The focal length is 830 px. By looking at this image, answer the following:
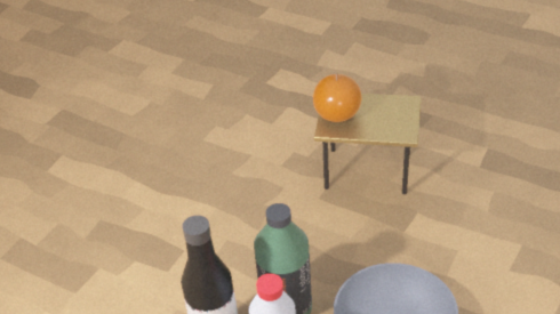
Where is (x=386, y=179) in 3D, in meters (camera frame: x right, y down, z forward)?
(0.163, 0.035, 1.272)

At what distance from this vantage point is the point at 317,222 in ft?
3.988

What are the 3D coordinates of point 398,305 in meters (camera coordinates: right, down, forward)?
(0.156, 0.196, 1.089)

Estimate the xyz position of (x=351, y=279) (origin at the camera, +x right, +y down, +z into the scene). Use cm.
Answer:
(9.3, 16.0, 108.2)

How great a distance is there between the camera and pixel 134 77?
150.9 centimetres

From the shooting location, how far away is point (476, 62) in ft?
4.851

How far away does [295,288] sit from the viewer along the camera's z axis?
102.9 centimetres

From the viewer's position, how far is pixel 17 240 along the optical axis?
122.5 centimetres

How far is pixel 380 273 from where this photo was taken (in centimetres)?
109.9

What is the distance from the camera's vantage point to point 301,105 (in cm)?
141.9

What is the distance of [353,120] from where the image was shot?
121.2 centimetres

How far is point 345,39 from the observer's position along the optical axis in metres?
1.555
